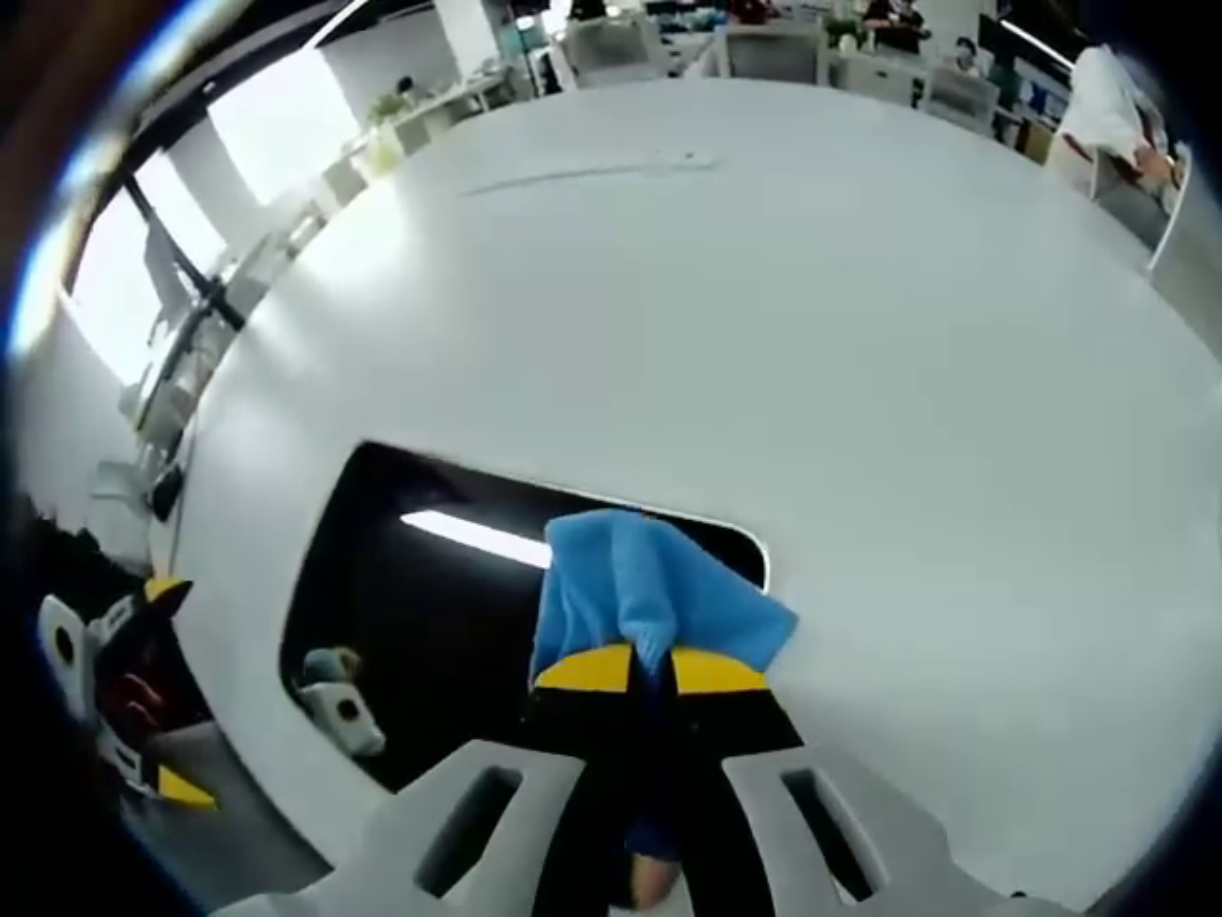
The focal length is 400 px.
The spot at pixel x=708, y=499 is 0 centimeters above the tabletop.
